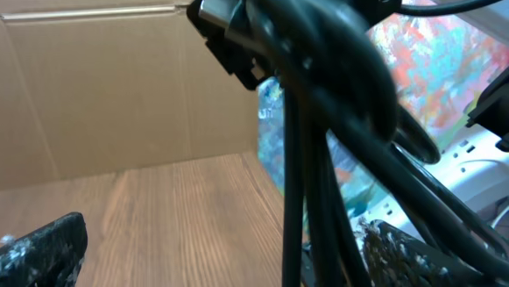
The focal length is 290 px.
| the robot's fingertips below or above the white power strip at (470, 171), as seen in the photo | below |
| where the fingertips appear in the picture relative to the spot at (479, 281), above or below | above |
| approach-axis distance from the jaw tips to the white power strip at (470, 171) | 6.2 inches |
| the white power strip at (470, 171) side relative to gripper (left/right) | right |
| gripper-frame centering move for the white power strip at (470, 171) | right by 9.2 inches; down by 3.3 inches |
